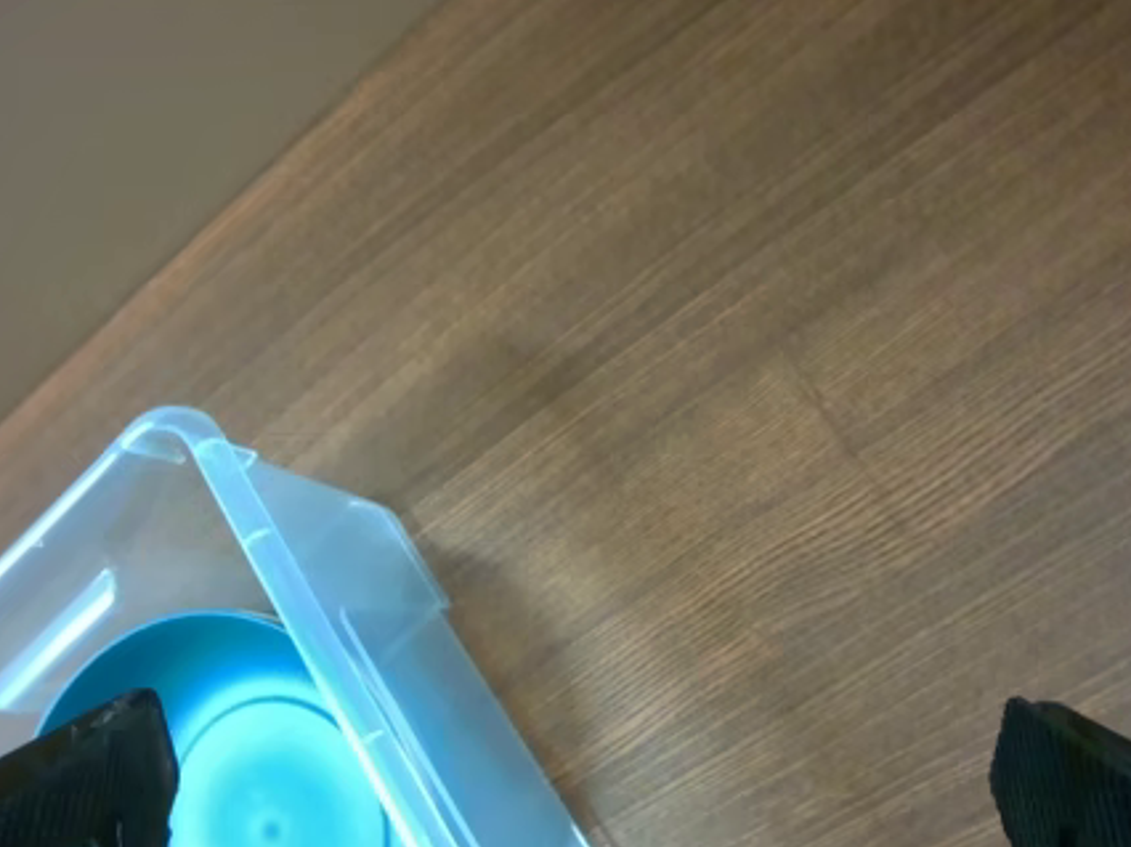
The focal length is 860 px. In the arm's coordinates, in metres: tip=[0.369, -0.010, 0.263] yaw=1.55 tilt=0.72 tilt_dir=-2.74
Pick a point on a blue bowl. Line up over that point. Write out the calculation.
Blue bowl: at (280, 824)
Where the gripper would land: (835, 645)
Offset right in the image ≈ -0.238 m
Offset up in the image ≈ -0.081 m
Image right, in the arm's axes = (cos(yaw), sin(yaw)) = (cos(1.55), sin(1.55)) = (0.021, 1.000)
Image up, in the arm's axes = (-sin(yaw), cos(yaw)) = (-1.000, 0.021)
Move = offset right × image right + offset up × image up = -0.238 × (0.021, 1.000) + (-0.081) × (-1.000, 0.021) = (0.076, -0.240) m
Goal = tip + move = (0.369, -0.010) + (0.076, -0.240) = (0.445, -0.250) m
Distance to move = √(0.076² + (-0.240)²) = 0.252 m
Lined up already (within 0.02 m)? 0.252 ≥ 0.02, so no
